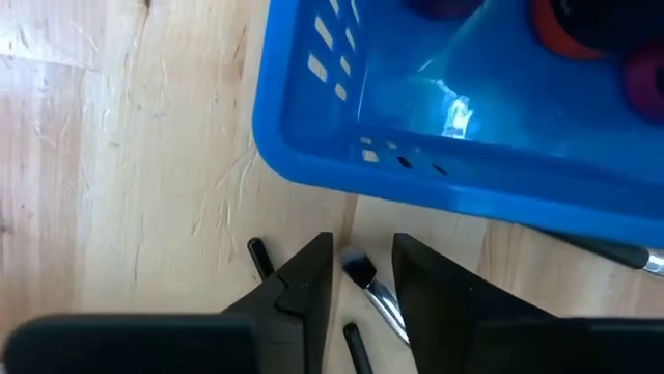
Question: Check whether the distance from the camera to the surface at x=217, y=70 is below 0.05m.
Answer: no

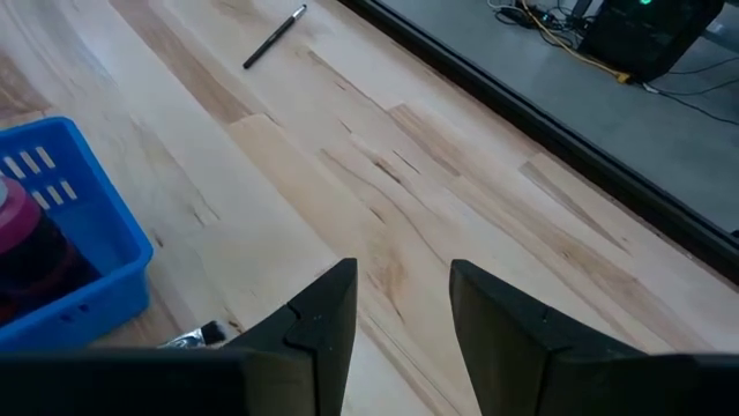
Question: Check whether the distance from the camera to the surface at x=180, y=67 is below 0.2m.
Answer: no

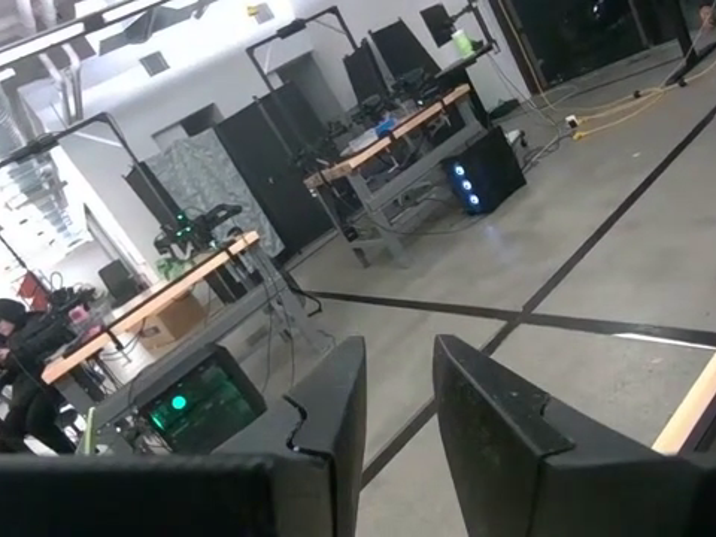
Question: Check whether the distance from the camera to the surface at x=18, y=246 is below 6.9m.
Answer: yes

